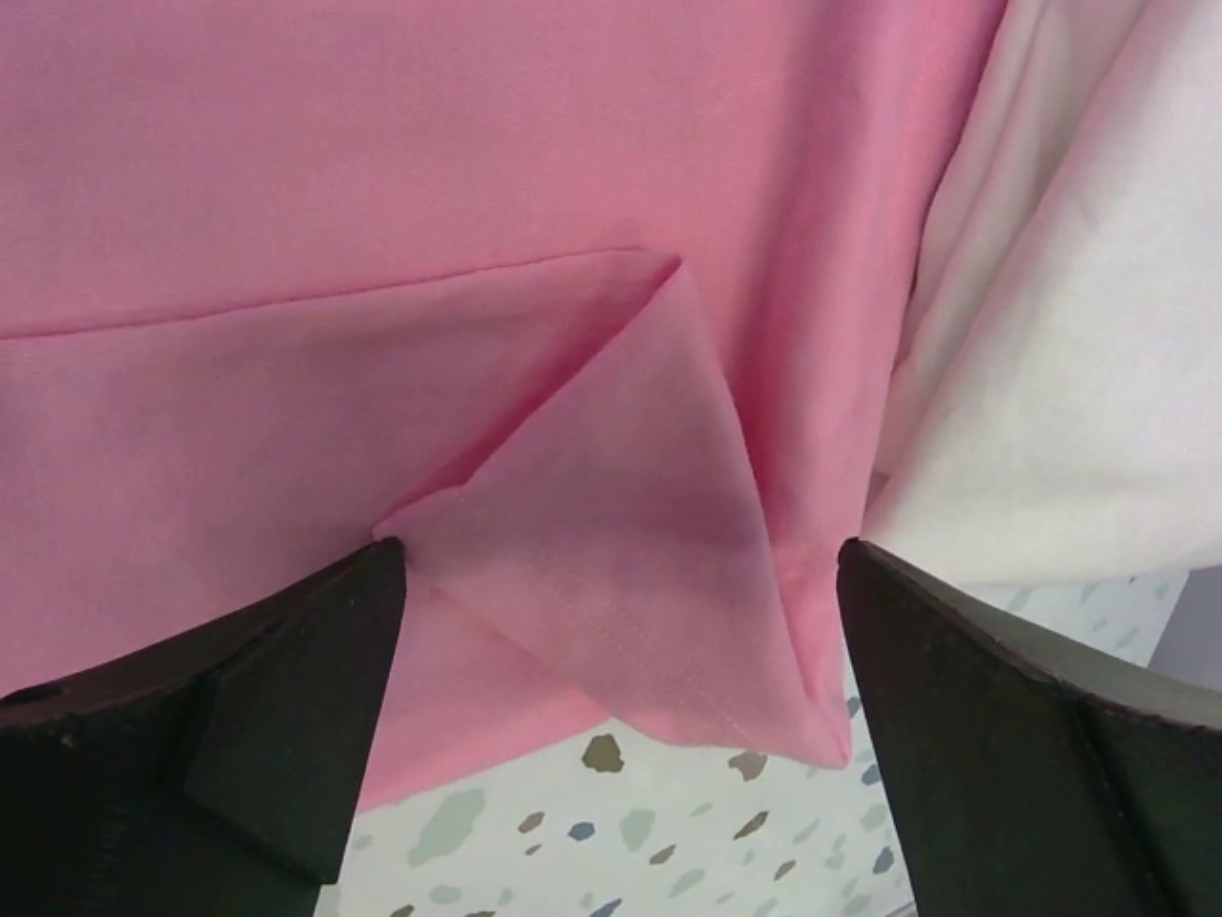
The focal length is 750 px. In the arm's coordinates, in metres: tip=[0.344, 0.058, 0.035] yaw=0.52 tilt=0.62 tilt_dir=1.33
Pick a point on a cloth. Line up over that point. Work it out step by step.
Cloth: at (222, 167)
Going straight down, the gripper lands at: (593, 531)
Error right in the picture ≈ -0.056 m
Error up in the picture ≈ 0.073 m
Picture right, in the arm's axes = (cos(yaw), sin(yaw)) = (cos(0.52), sin(0.52)) = (0.868, 0.497)
Picture up, in the arm's axes = (-sin(yaw), cos(yaw)) = (-0.497, 0.868)
Move = error right × picture right + error up × picture up = -0.056 × (0.868, 0.497) + 0.073 × (-0.497, 0.868) = (-0.085, 0.036) m
Goal = tip + move = (0.344, 0.058) + (-0.085, 0.036) = (0.259, 0.094) m
Distance to move = √((-0.085)² + 0.036²) = 0.092 m
Lined up to begin with (within 0.02 m)? 0.092 ≥ 0.02, so no
